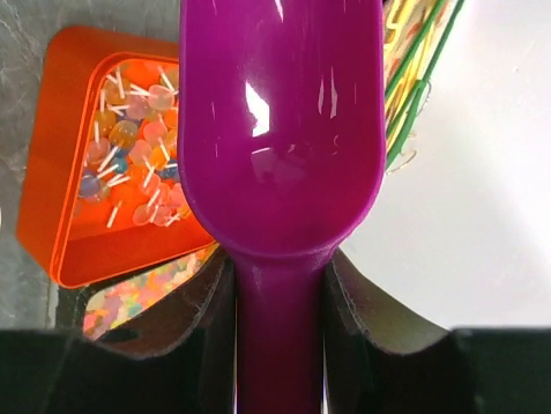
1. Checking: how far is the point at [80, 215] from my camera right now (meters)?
I'd say 0.383m.
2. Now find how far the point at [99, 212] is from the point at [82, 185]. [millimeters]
The distance is about 40mm.
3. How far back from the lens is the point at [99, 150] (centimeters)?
Close to 35.8cm.
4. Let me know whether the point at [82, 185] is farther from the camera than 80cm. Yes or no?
no
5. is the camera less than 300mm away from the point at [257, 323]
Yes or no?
yes
